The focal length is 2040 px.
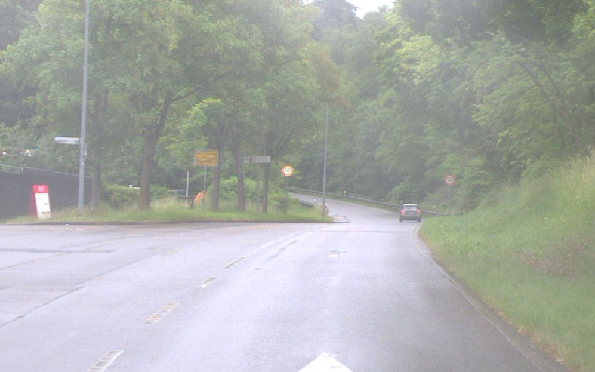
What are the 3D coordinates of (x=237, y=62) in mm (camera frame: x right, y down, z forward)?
(-2274, -4621, 77162)

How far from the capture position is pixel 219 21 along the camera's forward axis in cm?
7734

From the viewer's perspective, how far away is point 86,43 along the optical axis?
68.0 meters

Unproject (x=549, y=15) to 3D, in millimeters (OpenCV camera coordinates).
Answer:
(4262, -2873, 34654)

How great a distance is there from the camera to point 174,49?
2835 inches

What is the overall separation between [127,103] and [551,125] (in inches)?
675

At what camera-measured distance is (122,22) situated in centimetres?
7039

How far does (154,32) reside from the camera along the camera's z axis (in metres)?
70.6

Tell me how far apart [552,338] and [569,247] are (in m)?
21.9

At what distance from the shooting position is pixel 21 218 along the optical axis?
7463 cm

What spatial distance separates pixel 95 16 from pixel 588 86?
22.4m

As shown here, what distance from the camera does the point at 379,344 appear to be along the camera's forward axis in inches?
695

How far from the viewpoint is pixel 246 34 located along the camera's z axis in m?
77.9

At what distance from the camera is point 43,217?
64294 mm

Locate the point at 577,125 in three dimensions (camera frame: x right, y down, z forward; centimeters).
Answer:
(847, -182, 6194)
